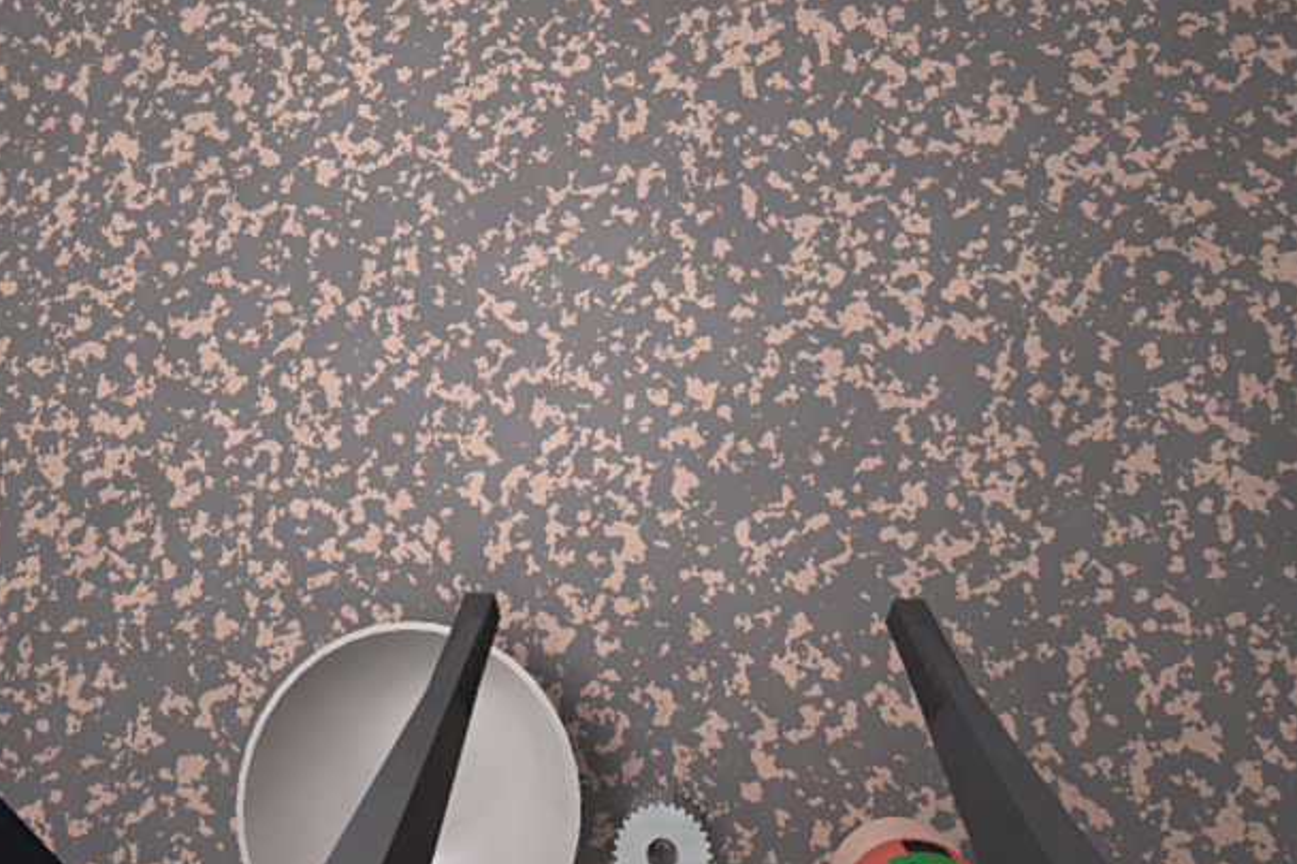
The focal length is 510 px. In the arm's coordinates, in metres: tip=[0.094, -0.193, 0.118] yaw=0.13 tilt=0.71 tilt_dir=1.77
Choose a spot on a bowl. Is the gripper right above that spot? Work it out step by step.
Bowl: pixel (489, 811)
Going straight down, the gripper lands at: (688, 569)
Gap right in the image ≈ -0.090 m
Gap up in the image ≈ -0.110 m
Image right, in the arm's axes = (cos(yaw), sin(yaw)) = (cos(0.13), sin(0.13)) = (0.992, 0.130)
Image up, in the arm's axes = (-sin(yaw), cos(yaw)) = (-0.130, 0.992)
Move = gap right × image right + gap up × image up = -0.090 × (0.992, 0.130) + (-0.110) × (-0.130, 0.992) = (-0.075, -0.121) m
New position = tip + move = (0.094, -0.193) + (-0.075, -0.121) = (0.019, -0.314) m
Length of the move = √((-0.075)² + (-0.121)²) = 0.142 m
Lined up (within 0.02 m)? 0.142 ≥ 0.02, so no
